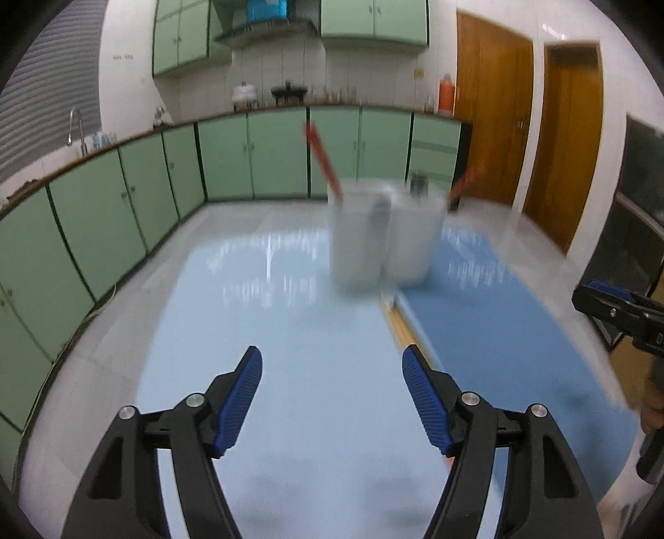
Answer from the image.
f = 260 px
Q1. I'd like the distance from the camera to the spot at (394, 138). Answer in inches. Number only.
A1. 61.9

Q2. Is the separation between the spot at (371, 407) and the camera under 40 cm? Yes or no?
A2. Yes

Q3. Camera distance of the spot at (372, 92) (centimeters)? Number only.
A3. 176.6

